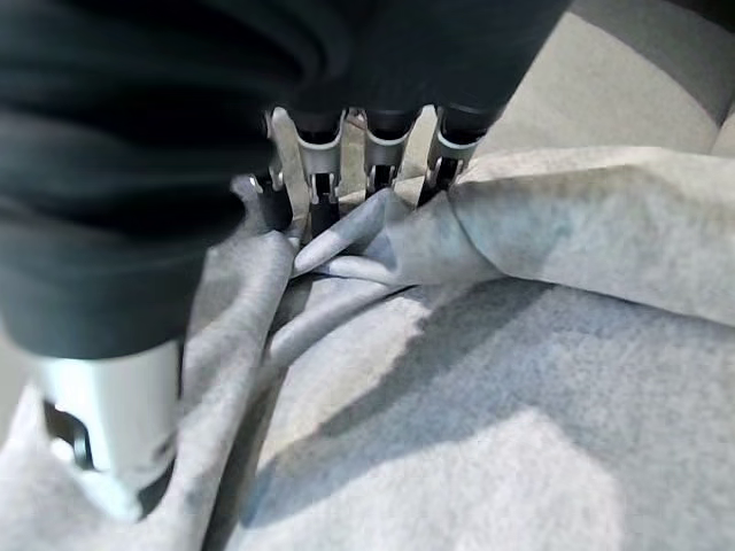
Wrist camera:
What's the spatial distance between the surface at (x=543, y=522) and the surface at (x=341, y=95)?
About 0.099m.
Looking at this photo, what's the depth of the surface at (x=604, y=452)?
Approximately 0.084m.
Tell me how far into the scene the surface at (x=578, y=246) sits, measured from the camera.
0.092m.
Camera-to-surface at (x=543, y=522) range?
0.079m from the camera.
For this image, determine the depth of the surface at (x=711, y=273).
Somewhere near 0.082m.
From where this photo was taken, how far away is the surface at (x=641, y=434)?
I'd estimate 0.084m.
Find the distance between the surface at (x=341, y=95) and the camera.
Maybe 0.071m.
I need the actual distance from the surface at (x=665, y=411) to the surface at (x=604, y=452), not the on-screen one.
Around 0.018m, point to point.
